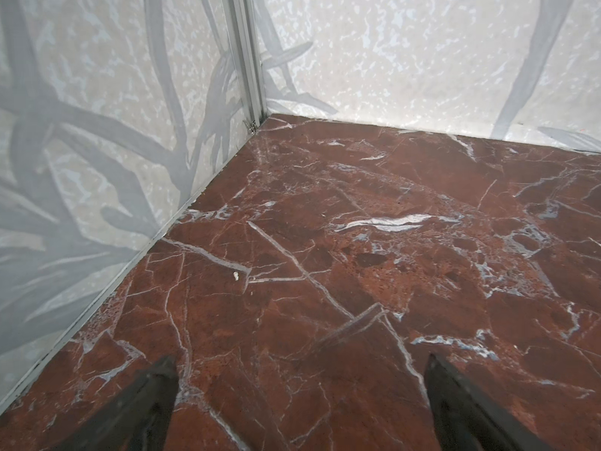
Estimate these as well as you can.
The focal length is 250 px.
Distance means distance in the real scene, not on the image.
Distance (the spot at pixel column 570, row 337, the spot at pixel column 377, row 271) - 0.13 metres.
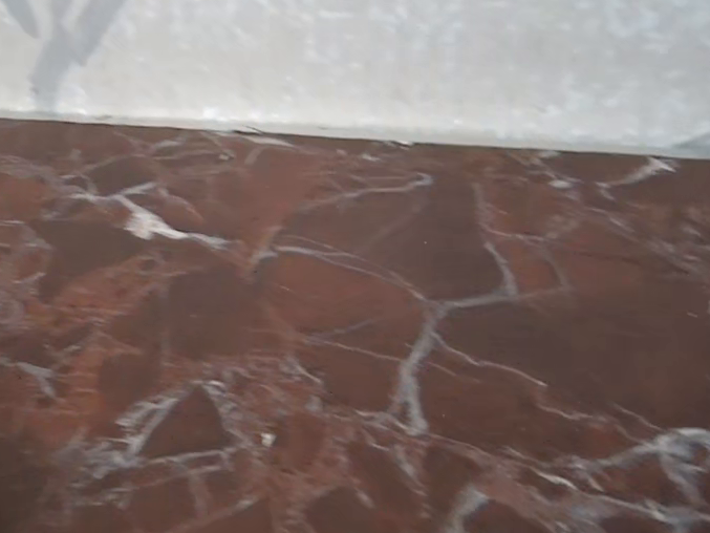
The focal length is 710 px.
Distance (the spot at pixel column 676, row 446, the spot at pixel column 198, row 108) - 0.38 metres.
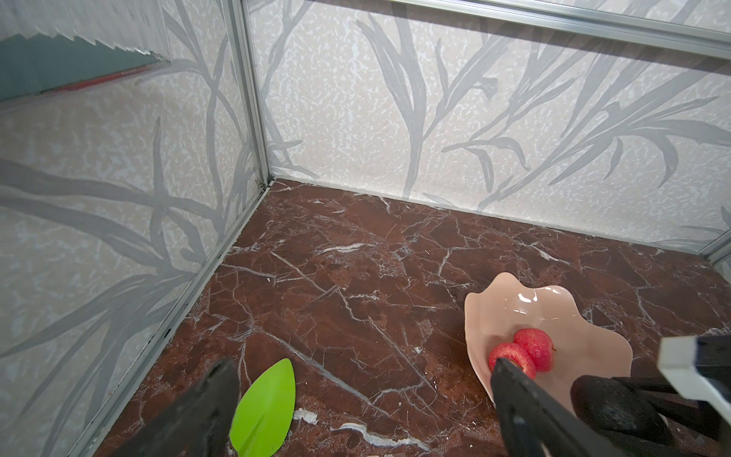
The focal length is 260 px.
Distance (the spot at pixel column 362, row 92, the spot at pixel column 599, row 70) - 0.45 metres.
